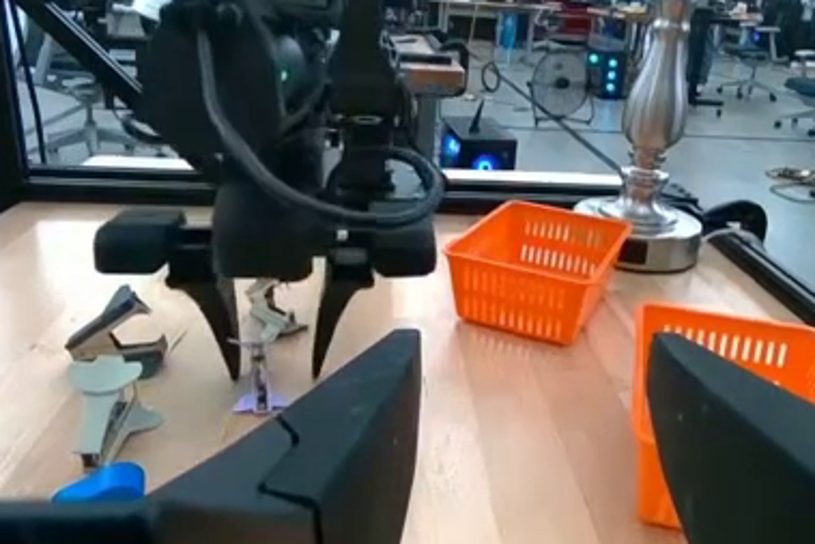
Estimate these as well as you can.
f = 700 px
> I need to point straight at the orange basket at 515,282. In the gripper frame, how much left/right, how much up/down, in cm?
right 1.5 cm and down 14.1 cm
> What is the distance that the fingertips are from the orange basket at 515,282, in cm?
about 38.2 cm
